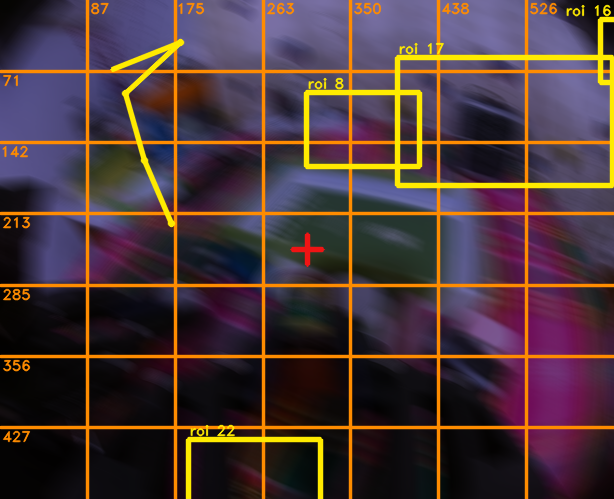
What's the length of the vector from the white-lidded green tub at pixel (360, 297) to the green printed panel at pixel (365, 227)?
~0.106 m

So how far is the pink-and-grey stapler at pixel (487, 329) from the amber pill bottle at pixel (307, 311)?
The distance is about 0.126 m.

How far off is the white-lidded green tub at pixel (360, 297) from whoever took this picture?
Around 0.146 m.

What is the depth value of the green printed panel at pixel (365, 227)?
The green printed panel at pixel (365, 227) sits about 0.232 m away.

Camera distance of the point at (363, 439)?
It's 0.108 m away.

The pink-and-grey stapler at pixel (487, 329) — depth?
Approximately 0.118 m.

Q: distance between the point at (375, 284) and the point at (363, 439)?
They're about 0.102 m apart.

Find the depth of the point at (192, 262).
Roughly 0.235 m.

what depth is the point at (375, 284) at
0.151 m from the camera.

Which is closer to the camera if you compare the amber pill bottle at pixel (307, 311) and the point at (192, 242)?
The amber pill bottle at pixel (307, 311), by the look of it.

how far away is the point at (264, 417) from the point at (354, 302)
Around 0.095 m.

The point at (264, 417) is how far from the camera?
Depth: 0.125 m.

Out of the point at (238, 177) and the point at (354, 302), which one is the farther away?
Probably the point at (238, 177).

